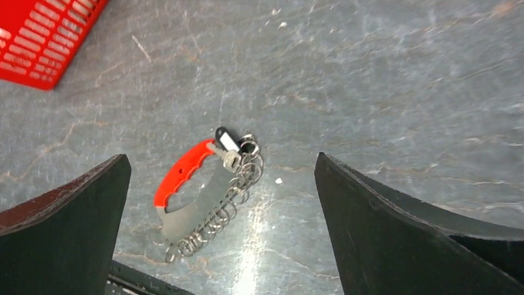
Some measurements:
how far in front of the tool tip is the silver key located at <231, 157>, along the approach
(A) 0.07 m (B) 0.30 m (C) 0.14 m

(C)

